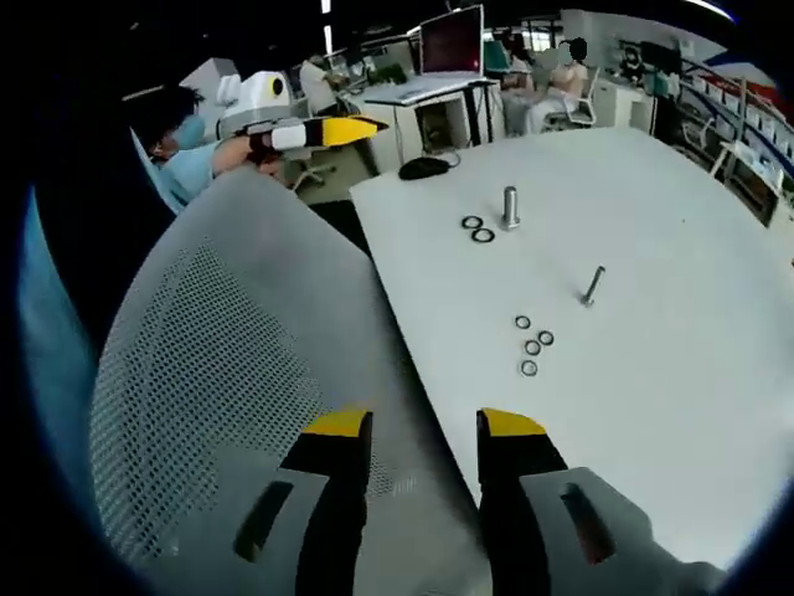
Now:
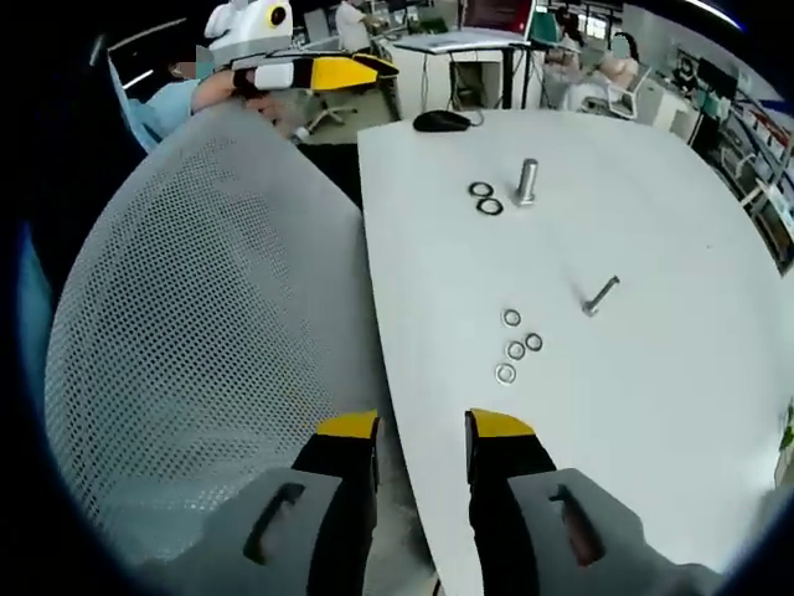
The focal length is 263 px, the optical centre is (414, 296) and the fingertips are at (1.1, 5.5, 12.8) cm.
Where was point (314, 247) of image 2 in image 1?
[340, 291]
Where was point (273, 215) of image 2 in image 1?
[296, 266]
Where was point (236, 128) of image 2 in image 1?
[256, 189]
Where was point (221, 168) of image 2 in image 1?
[246, 226]
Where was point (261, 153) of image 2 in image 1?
[279, 211]
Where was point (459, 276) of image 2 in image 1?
[469, 298]
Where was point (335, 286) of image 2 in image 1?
[363, 323]
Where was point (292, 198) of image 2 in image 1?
[310, 250]
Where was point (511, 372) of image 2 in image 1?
[533, 367]
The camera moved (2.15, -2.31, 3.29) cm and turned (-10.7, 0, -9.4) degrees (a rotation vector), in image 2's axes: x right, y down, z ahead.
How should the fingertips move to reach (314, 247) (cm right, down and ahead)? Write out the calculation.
In image 1: (340, 291)
Lens distortion: too large to triangulate
Depth by eye ≈ 24.0 cm
Right of the camera ≈ -9.7 cm
Down from the camera ≈ -4.7 cm
Offset = (right, down, depth) - fingertips = (-9.7, -4.7, 24.0) - (1.1, 5.5, 12.8) = (-10.8, -10.2, 11.2) cm
Between the fingers? no
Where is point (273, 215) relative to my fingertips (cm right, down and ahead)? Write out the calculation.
In image 1: (296, 266)
Lens distortion: too large to triangulate
Depth by eye ≈ 19.2 cm
Right of the camera ≈ -12.0 cm
Down from the camera ≈ -6.8 cm
Offset = (right, down, depth) - fingertips = (-12.0, -6.8, 19.2) - (1.1, 5.5, 12.8) = (-13.1, -12.3, 6.4) cm
Between the fingers? no
